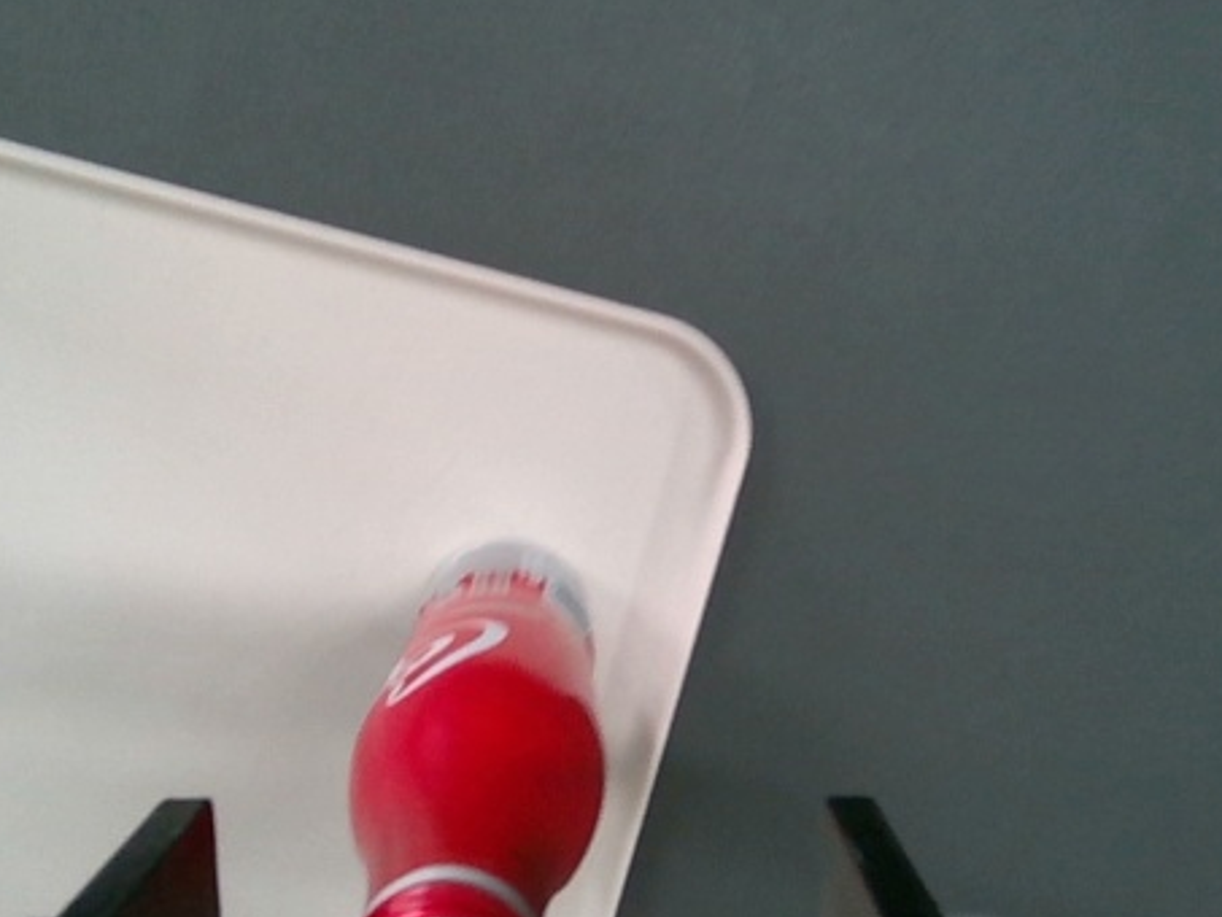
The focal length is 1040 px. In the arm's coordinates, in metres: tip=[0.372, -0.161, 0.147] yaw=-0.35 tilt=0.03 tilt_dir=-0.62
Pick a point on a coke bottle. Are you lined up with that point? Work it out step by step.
Coke bottle: at (486, 861)
Going straight down, the gripper lands at: (508, 817)
Error right in the image ≈ -0.002 m
Error up in the image ≈ -0.003 m
Image right, in the arm's axes = (cos(yaw), sin(yaw)) = (cos(-0.35), sin(-0.35)) = (0.939, -0.343)
Image up, in the arm's axes = (-sin(yaw), cos(yaw)) = (0.343, 0.939)
Move = error right × image right + error up × image up = -0.002 × (0.939, -0.343) + (-0.003) × (0.343, 0.939) = (-0.003, -0.002) m
New position = tip + move = (0.372, -0.161) + (-0.003, -0.002) = (0.369, -0.163) m
Length of the move = √((-0.003)² + (-0.002)²) = 0.004 m
Lined up (within 0.02 m)? 0.004 < 0.02, so yes
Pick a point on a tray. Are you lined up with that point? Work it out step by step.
Tray: at (12, 586)
Going straight down, the gripper lands at: (508, 817)
Error right in the image ≈ -0.141 m
Error up in the image ≈ 0.003 m
Image right, in the arm's axes = (cos(yaw), sin(yaw)) = (cos(-0.35), sin(-0.35)) = (0.939, -0.343)
Image up, in the arm's axes = (-sin(yaw), cos(yaw)) = (0.343, 0.939)
Move = error right × image right + error up × image up = -0.141 × (0.939, -0.343) + 0.003 × (0.343, 0.939) = (-0.131, 0.051) m
New position = tip + move = (0.372, -0.161) + (-0.131, 0.051) = (0.241, -0.110) m
Length of the move = √((-0.131)² + 0.051²) = 0.141 m
Lined up (within 0.02 m)? 0.141 ≥ 0.02, so no
